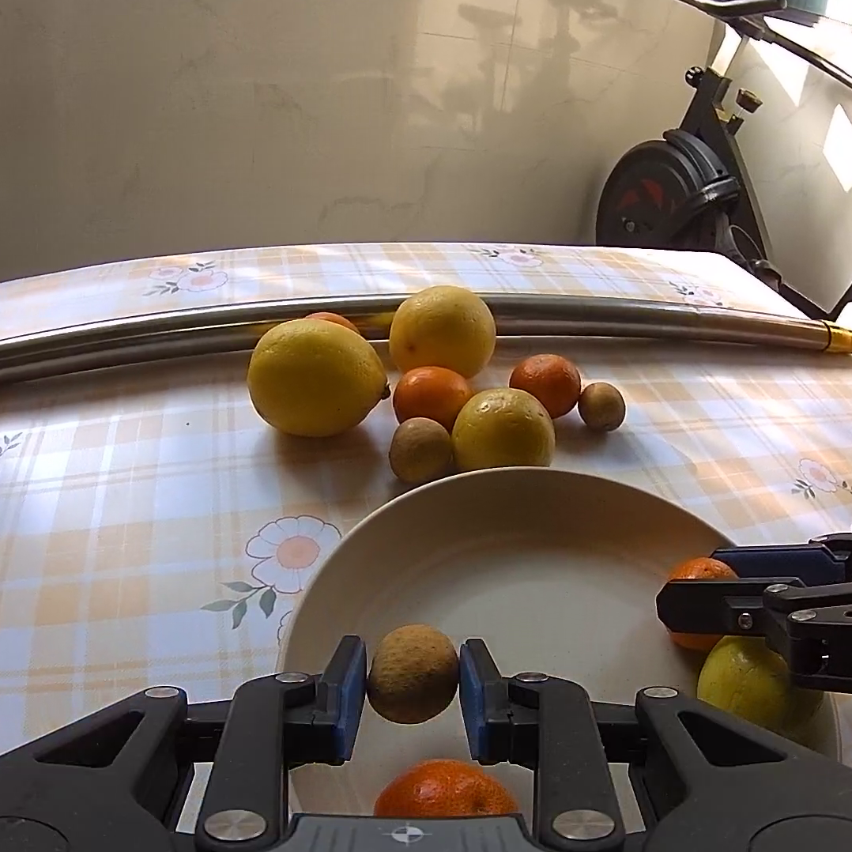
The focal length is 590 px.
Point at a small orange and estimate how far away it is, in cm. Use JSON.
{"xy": [439, 788], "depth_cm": 13.7}
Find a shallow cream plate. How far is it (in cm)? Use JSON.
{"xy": [540, 563], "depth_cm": 23.7}
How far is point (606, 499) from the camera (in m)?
0.240
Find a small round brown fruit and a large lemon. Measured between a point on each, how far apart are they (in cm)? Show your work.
Small round brown fruit: pixel (601, 406), depth ≈ 29.5 cm
Large lemon: pixel (316, 378), depth ≈ 25.3 cm
Difference in the image plane ≈ 14.1 cm
Depth difference = 29.5 - 25.3 = 4.2 cm
Straight-line distance = sqrt(difference in the image plane^2 + depth difference^2) = sqrt(14.1^2 + 4.2^2) = 14.7 cm
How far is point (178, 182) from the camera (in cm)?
117.3
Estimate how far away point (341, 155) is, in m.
1.238
